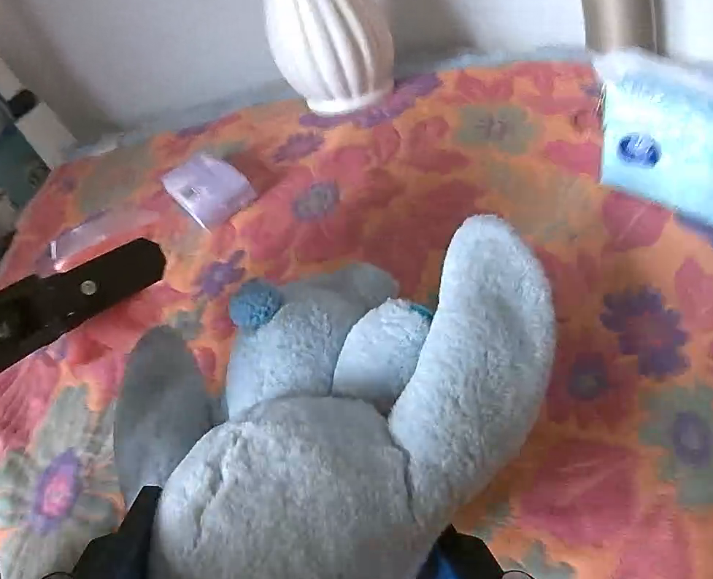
Camera distance of the blue-grey plush rabbit at (320, 445) (meters)? 0.088
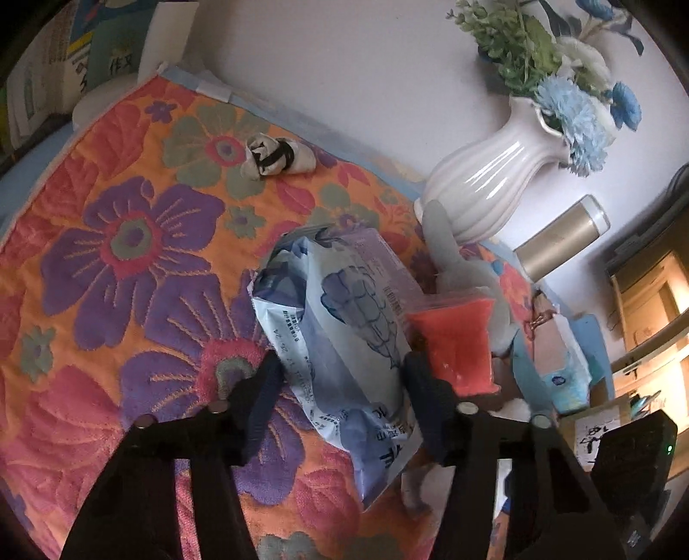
Camera distance of pixel (310, 397) (meters)? 0.106
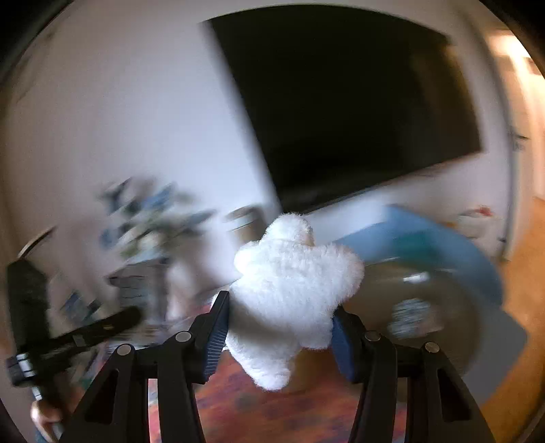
Camera distance of the blue mat at (442, 245) (meters)? 0.372
